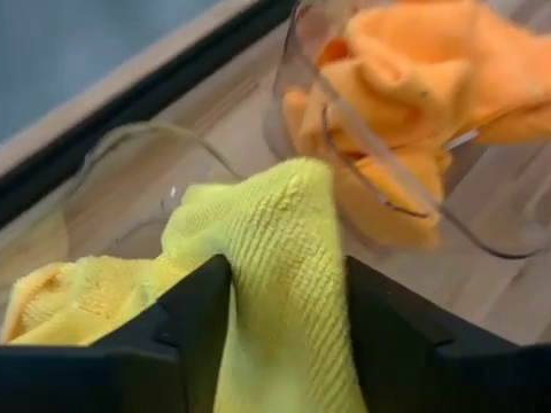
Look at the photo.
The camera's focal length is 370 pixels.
Turning the photo upside down by spinning it 180 degrees, on which side would the orange towel at (x=440, y=72) appear, right or left?
Answer:
left
Hit the orange towel at (x=440, y=72) from its right side, as seen in the image: would it move toward the picture's middle?
Answer:
yes
